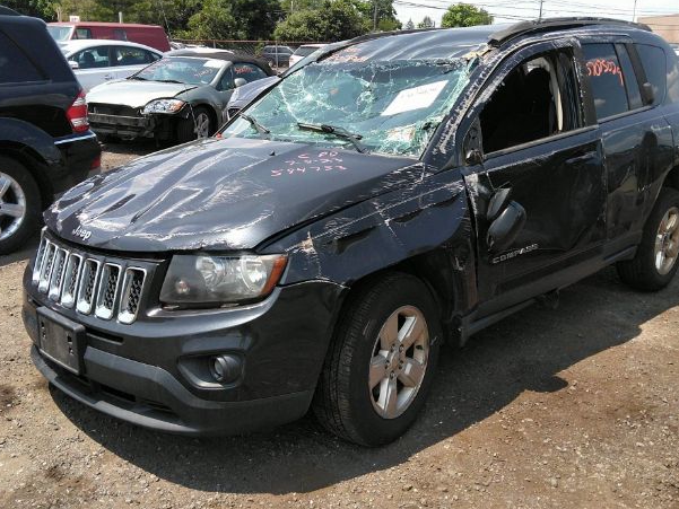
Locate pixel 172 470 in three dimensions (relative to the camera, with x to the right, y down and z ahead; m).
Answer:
(-0.72, 0.92, 3.05)

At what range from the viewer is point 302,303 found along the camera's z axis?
2712 mm

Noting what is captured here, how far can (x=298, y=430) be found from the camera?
3328 mm

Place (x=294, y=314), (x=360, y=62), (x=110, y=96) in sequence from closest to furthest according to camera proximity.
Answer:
(x=294, y=314) < (x=360, y=62) < (x=110, y=96)

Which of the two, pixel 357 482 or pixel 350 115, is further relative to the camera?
pixel 350 115

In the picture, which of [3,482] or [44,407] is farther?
[44,407]

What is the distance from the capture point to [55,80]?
6050 millimetres

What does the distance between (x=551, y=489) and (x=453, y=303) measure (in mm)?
919

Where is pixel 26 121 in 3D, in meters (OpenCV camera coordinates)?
(-2.59, -1.10, 5.81)

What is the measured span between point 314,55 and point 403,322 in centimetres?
212

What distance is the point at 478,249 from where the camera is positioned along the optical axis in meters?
3.39

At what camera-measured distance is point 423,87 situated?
3641mm

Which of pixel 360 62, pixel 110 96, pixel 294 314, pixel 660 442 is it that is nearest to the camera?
pixel 294 314

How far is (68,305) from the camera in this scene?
118 inches

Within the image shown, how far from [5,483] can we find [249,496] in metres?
1.02

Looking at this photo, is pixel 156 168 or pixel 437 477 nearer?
pixel 437 477

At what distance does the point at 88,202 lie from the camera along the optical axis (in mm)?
3295

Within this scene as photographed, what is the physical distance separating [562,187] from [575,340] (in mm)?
1066

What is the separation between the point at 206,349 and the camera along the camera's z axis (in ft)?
8.67

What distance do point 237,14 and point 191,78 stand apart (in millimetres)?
50084

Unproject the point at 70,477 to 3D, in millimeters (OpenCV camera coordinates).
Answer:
(-1126, 936, 2987)

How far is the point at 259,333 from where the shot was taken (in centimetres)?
265

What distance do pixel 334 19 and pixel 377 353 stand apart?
48316 millimetres
